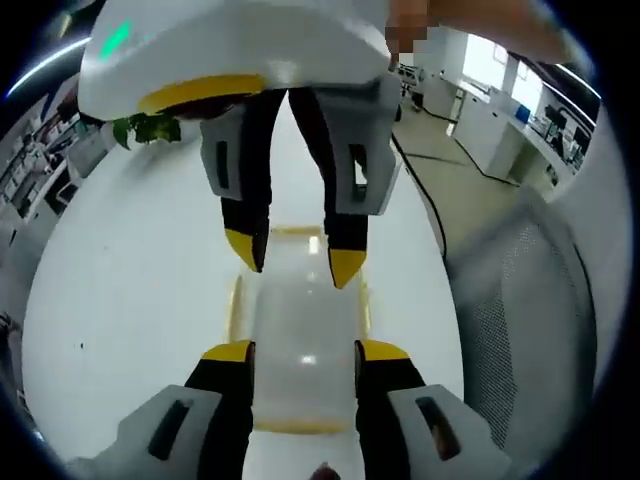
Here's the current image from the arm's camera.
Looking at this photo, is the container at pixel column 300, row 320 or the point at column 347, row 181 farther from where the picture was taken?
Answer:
The container at pixel column 300, row 320
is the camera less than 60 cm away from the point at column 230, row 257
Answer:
Yep
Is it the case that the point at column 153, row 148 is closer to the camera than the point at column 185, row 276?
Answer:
Nope
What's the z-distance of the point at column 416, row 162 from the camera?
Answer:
About 178.1 cm
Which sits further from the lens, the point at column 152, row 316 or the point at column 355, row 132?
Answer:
The point at column 152, row 316
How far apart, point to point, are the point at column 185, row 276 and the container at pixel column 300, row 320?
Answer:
About 17.2 cm
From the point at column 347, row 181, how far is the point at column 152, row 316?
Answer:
About 30.2 cm
